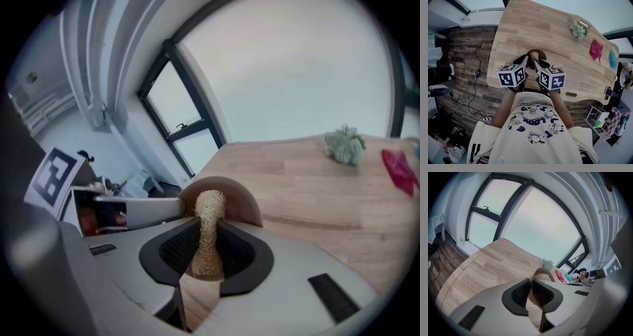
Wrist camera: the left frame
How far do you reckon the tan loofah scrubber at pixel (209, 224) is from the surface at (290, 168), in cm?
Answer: Roughly 31.2 centimetres.
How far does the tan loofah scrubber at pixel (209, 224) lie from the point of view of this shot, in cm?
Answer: Roughly 10.2 centimetres.
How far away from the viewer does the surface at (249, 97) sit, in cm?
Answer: Roughly 62.6 centimetres.
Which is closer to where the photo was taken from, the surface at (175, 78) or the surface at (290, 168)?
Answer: The surface at (290, 168).
